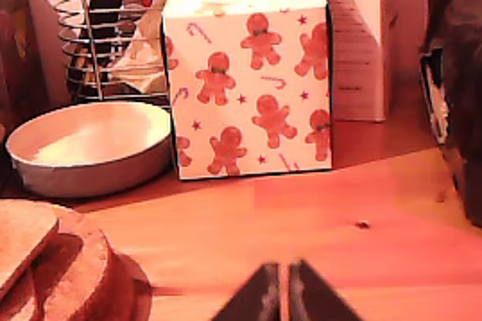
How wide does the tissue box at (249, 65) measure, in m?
0.111 m
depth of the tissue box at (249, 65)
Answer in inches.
21.9 in
